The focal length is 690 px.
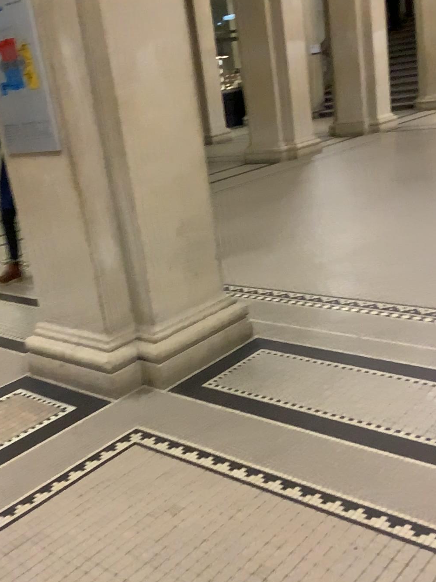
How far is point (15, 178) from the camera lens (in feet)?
11.1

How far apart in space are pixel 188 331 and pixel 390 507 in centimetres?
150

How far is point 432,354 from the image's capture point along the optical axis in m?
3.29

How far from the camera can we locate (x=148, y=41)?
10.4 ft

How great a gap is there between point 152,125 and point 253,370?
1.27 m

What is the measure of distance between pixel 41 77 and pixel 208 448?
1.76 metres

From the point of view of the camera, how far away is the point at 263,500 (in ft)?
7.70

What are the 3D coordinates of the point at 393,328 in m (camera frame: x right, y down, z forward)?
(0.93, 0.20, 3.67)

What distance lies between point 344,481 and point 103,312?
151 centimetres

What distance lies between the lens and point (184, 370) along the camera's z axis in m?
3.43

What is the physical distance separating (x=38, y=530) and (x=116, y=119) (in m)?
1.76

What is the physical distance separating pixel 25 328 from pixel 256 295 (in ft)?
5.10

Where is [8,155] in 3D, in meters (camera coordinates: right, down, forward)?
(-1.01, -0.65, 3.32)

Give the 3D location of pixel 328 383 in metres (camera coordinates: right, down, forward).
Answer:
(0.50, 0.42, 3.13)

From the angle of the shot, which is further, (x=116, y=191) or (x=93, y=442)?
(x=116, y=191)

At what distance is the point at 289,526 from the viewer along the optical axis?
2192 millimetres

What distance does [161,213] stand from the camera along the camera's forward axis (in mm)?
3337

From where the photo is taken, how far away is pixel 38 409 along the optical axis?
3.29 meters

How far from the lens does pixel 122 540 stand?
7.35 feet
